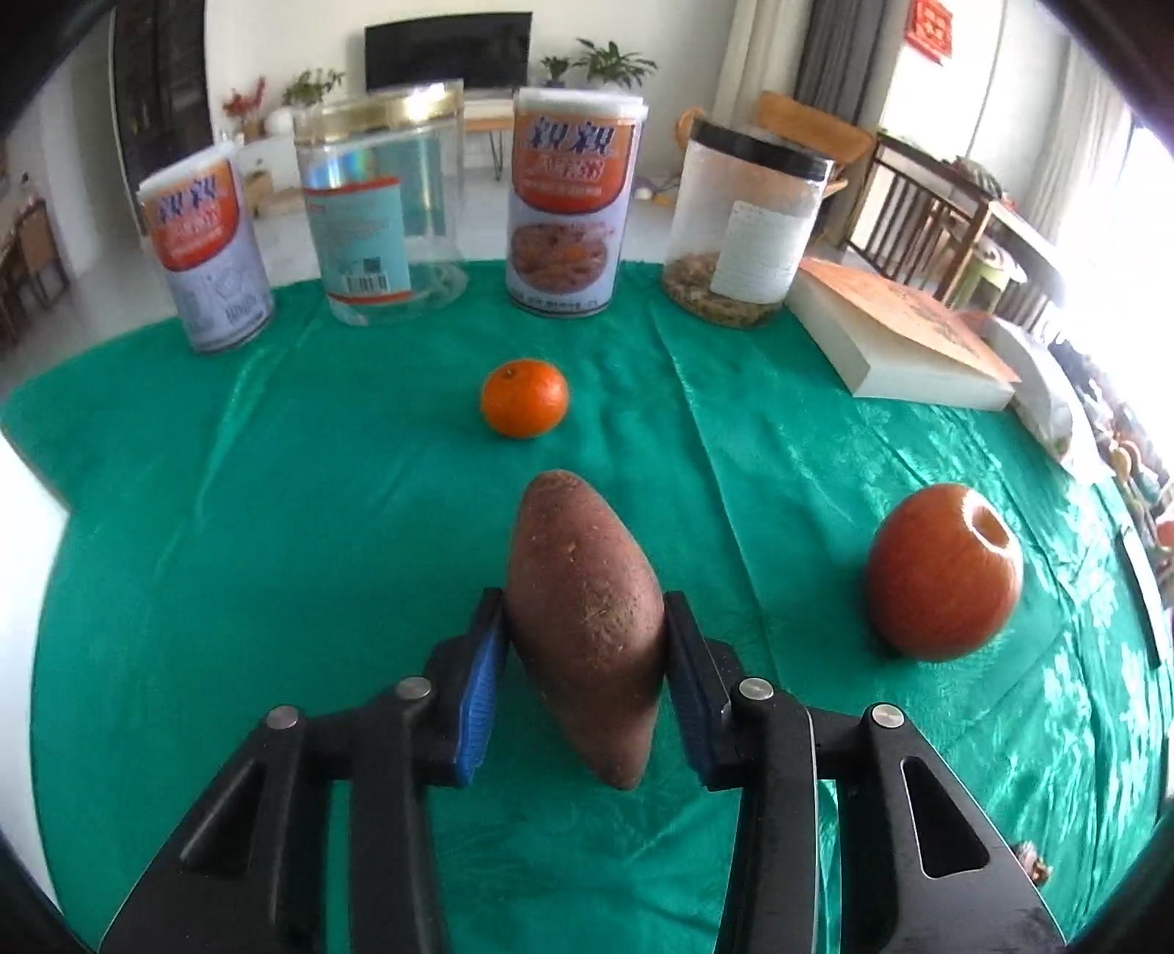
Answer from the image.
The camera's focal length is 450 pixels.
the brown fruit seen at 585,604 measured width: 35 mm
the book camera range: 226 mm
